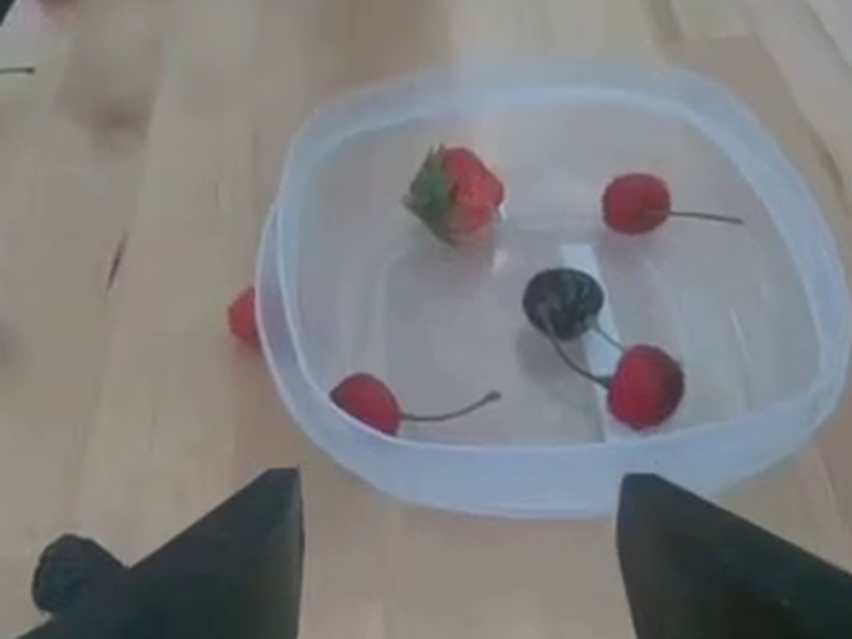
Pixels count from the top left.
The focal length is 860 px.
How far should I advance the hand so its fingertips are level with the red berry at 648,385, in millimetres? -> 152 mm
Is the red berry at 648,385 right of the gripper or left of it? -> right
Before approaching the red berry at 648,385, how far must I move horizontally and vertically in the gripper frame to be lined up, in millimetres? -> right by 71 mm, down by 34 mm
